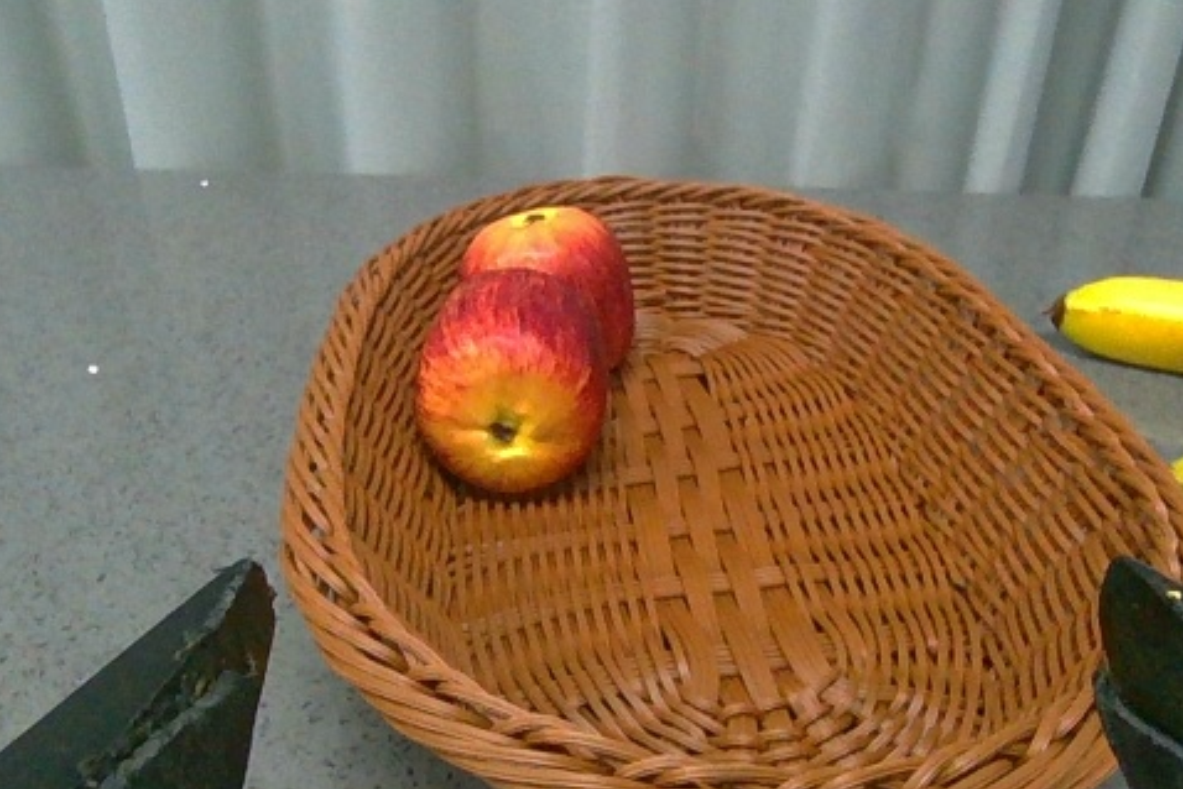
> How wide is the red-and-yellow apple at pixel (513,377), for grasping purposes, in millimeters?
61 mm
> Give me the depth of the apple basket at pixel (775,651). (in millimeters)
281 mm
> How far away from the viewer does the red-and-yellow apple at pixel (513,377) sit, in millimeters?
313 mm
